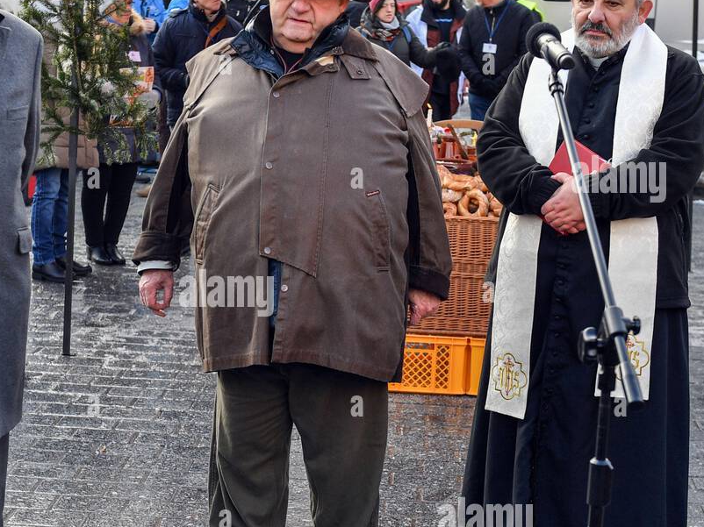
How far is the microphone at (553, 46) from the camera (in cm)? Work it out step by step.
Edges: (539, 21), (568, 70)
Real span across the view ≈ 15.1 cm
Span in the image = √((568 − 539)² + (70 − 21)²) = 57 px
Focal length ≈ 1370 px
Distance from the camera = focal length × real span ÷ span in the image = 1370 × 15.1 ÷ 57 = 362.9 cm
